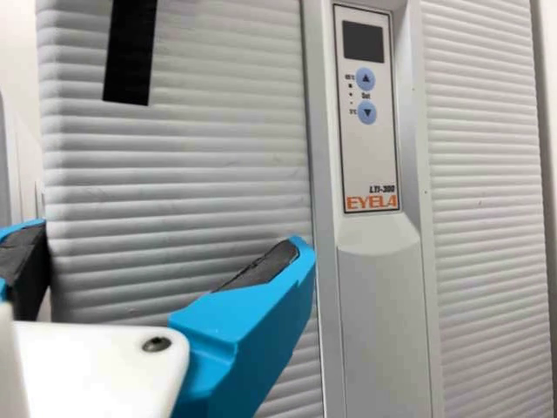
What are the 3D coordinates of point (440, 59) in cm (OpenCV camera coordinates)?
(9.2, -8.4, 22.2)

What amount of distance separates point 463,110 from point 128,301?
0.672ft

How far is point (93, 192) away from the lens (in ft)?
0.51

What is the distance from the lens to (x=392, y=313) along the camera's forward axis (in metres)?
0.21

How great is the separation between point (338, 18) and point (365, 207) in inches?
3.83

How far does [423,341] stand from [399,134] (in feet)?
0.37

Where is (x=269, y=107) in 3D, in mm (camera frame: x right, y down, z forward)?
(-4, -47, 184)

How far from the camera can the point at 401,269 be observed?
20.9cm

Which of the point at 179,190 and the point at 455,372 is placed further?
the point at 455,372

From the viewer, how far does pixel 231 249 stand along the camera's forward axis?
177mm

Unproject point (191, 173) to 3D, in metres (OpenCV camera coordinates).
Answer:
(-0.038, -0.015, 0.170)

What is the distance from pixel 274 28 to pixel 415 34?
0.267 feet

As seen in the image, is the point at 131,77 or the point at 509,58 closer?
the point at 131,77

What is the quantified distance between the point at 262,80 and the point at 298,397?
152 mm

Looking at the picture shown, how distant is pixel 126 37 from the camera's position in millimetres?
160

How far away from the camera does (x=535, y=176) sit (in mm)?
253

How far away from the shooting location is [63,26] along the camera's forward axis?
5.98 inches

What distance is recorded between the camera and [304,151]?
0.19 m

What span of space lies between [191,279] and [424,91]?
158 mm

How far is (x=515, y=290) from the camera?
0.797 ft

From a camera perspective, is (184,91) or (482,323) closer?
(184,91)
